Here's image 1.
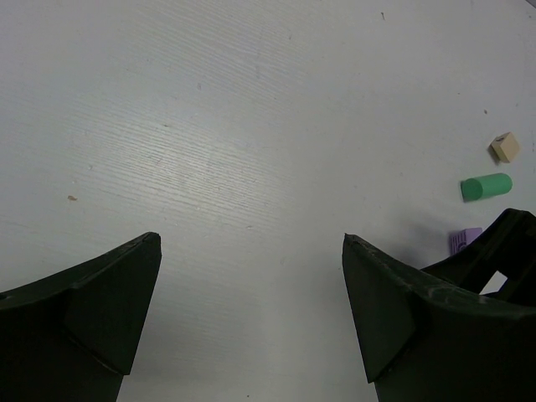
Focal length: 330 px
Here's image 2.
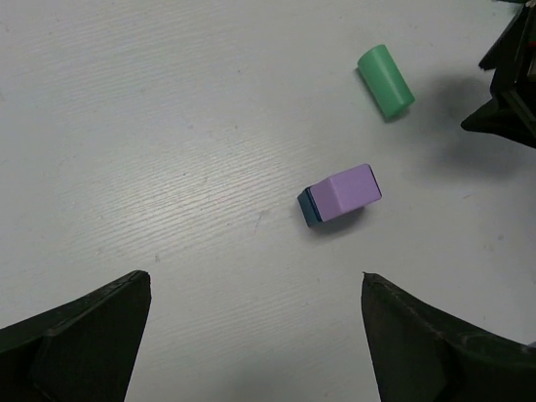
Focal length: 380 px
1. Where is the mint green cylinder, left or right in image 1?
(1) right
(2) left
1
